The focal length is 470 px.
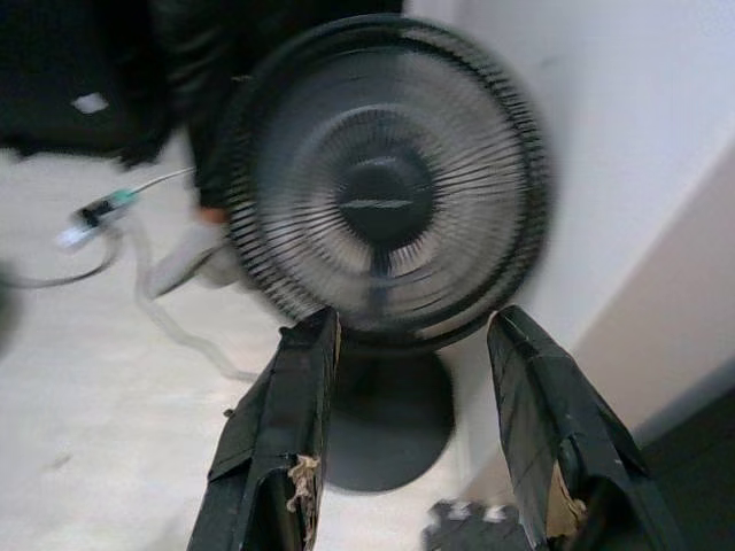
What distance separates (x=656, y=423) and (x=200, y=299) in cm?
81.0

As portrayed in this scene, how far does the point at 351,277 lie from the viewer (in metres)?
0.49

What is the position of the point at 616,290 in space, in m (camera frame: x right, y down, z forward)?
(0.180, 0.016, 0.336)

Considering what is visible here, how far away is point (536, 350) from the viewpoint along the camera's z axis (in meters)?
0.08

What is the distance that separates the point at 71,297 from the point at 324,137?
2.534 ft

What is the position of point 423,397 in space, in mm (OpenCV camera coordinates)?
(98, 226, 820)

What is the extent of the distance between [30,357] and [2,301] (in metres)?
0.16

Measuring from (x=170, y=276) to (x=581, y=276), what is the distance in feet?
2.67

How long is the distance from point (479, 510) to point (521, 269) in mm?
466

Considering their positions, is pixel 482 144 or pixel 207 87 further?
pixel 207 87

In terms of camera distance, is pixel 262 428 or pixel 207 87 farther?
pixel 207 87

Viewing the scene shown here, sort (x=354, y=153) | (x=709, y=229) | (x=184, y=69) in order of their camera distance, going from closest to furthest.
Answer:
(x=709, y=229)
(x=354, y=153)
(x=184, y=69)

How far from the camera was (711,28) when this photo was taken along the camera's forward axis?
0.26 metres

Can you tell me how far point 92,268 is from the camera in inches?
39.45

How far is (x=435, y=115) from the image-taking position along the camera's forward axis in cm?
42.9

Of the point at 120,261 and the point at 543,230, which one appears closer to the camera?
the point at 543,230

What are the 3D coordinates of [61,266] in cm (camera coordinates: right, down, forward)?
(-66.0, -0.5, 99.8)

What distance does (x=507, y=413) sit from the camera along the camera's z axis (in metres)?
0.09

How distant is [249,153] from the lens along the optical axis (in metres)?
0.45

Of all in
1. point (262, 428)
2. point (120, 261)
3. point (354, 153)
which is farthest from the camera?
point (120, 261)

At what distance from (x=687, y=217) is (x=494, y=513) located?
1.961ft

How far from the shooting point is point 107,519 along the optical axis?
2.256 feet

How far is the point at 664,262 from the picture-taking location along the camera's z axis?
299 mm
